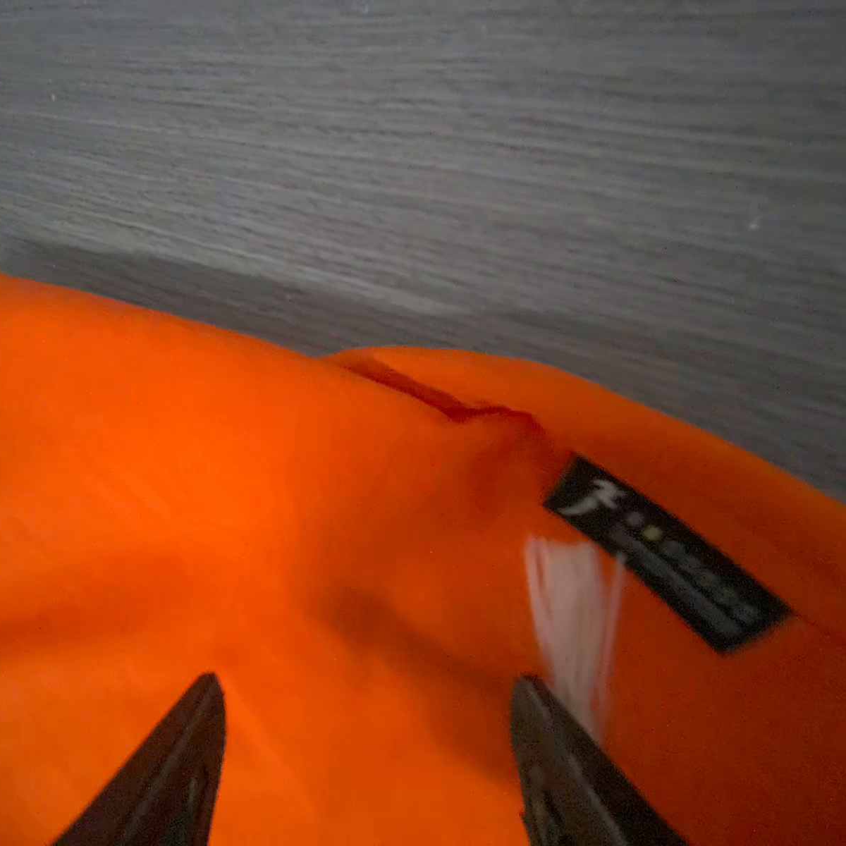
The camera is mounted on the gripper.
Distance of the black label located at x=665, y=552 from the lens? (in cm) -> 8.8 centimeters
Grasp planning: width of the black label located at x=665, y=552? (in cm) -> 1.3 centimeters
